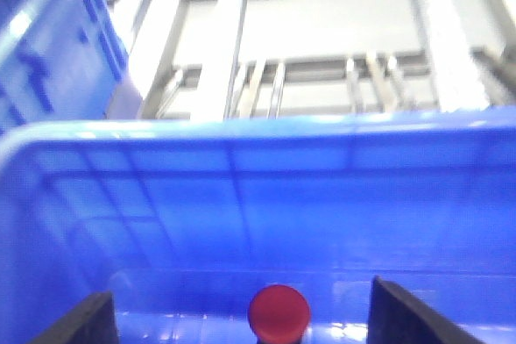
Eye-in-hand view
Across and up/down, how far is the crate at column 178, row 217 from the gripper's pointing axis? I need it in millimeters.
It's 41mm to the left and 46mm down.
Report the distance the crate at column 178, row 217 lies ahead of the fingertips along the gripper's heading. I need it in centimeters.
Roughly 18.3cm ahead of the tips.
